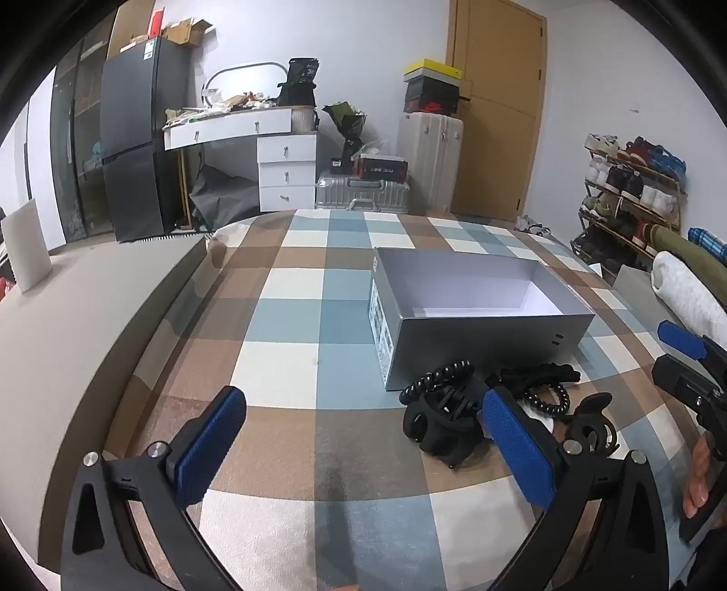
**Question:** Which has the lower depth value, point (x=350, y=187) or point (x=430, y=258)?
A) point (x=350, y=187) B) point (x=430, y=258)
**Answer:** B

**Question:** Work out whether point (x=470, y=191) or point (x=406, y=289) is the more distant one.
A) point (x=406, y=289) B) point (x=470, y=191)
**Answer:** B

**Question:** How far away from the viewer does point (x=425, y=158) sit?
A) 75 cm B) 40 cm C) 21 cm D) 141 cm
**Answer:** D

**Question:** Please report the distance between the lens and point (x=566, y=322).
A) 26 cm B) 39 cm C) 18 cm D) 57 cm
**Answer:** C

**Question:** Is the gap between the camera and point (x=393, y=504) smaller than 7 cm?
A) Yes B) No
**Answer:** B

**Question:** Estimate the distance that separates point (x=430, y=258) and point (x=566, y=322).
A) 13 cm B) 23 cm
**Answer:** A

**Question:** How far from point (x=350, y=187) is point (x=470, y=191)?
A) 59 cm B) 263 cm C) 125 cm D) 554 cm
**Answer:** C

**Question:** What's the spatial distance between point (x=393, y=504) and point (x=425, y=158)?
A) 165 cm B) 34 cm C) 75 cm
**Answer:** A

